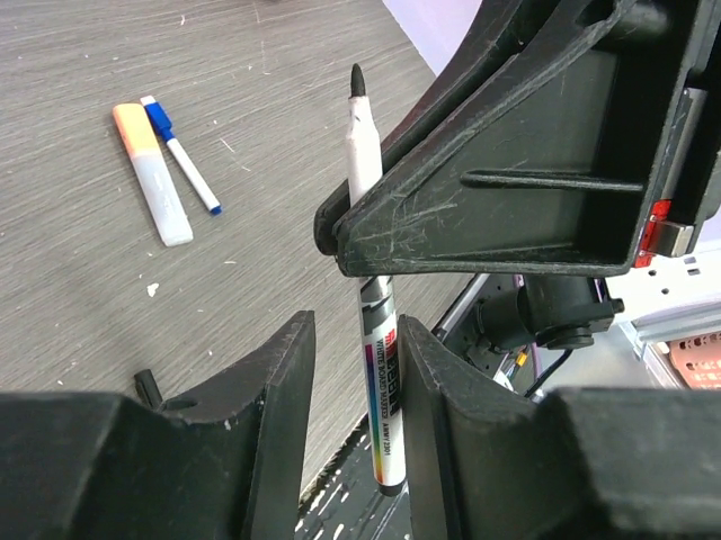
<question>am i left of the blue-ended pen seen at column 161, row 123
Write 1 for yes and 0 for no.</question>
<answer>0</answer>
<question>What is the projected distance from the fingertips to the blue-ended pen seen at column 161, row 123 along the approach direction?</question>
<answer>0.237 m</answer>
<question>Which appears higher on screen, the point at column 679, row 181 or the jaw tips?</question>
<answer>the point at column 679, row 181</answer>
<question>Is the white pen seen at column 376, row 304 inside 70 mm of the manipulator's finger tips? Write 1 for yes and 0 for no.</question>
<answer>1</answer>
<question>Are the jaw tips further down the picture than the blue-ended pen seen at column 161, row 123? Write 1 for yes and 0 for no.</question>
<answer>1</answer>
